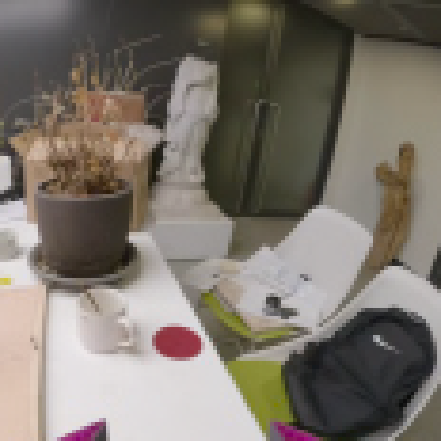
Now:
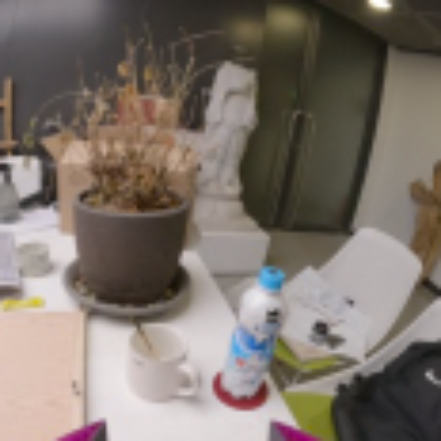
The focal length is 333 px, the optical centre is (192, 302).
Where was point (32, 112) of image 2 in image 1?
[2, 113]
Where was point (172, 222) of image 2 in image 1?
[118, 203]
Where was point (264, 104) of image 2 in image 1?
[226, 95]
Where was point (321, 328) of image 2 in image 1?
[273, 301]
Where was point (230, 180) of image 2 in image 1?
[193, 169]
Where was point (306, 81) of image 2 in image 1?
[269, 71]
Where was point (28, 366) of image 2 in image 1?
out of view
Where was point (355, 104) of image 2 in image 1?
[320, 91]
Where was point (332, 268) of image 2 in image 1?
[287, 245]
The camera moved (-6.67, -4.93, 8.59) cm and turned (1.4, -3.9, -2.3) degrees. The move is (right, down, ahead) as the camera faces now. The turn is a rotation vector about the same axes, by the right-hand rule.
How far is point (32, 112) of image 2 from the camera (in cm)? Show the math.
Same point in image 1: (2, 113)
Lens distortion: too large to triangulate
Depth by eye: about 198.9 cm
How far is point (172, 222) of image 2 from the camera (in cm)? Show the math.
Same point in image 1: (118, 203)
Lens distortion: too large to triangulate
Depth by eye: about 58.1 cm
